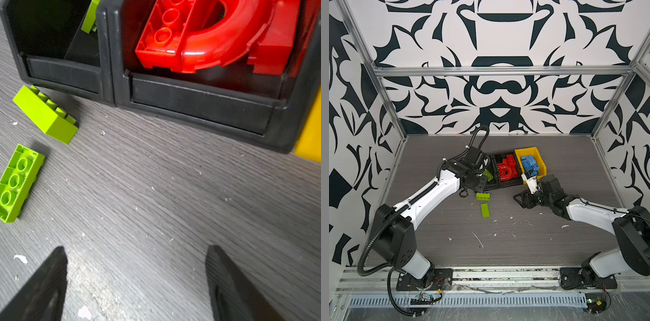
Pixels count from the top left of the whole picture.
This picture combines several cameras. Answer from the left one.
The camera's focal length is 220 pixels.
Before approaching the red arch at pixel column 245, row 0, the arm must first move three inches to the right and four inches up.
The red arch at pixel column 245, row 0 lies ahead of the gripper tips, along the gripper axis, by four inches.
